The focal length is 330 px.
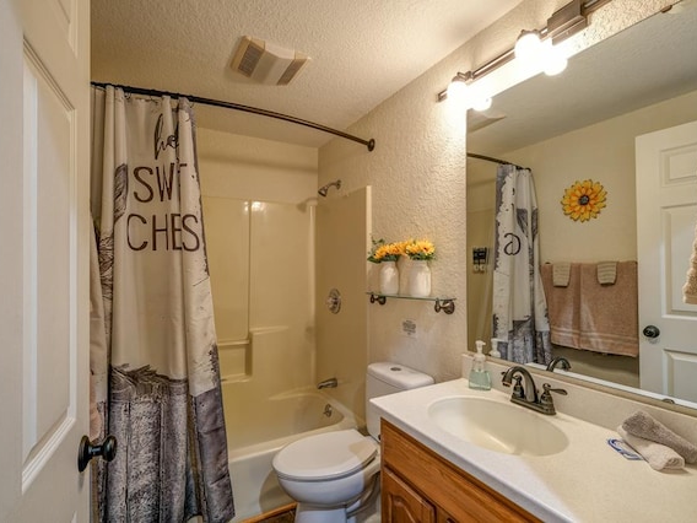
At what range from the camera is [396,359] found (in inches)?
73.3

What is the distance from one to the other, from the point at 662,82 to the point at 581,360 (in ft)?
2.81

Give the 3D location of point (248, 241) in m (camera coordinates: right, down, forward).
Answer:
(-0.78, -0.16, 2.57)

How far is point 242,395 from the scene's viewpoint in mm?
2435

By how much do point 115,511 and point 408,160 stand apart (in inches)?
82.1

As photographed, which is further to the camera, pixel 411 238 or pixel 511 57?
pixel 411 238

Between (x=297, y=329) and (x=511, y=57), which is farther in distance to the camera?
(x=297, y=329)

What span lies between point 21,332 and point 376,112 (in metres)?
2.02

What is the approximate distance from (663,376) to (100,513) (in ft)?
6.73

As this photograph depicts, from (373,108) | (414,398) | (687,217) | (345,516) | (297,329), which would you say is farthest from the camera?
(297,329)

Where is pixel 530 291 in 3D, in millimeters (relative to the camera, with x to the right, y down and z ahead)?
(708, 117, 1283)

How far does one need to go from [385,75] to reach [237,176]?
1.36 m

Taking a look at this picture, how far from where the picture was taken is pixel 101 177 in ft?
4.69

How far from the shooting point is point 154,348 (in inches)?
60.3

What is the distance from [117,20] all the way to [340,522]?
2.31 meters

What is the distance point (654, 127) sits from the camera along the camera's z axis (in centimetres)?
95

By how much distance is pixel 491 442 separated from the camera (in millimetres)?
1166

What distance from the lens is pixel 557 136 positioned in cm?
120

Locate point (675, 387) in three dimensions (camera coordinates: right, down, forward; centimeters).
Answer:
(88, 34, 89)

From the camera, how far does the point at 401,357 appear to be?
1827 mm

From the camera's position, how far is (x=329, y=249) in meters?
2.58

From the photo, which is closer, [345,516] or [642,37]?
[642,37]

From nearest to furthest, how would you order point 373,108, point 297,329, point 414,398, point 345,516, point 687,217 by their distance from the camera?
point 687,217, point 414,398, point 345,516, point 373,108, point 297,329
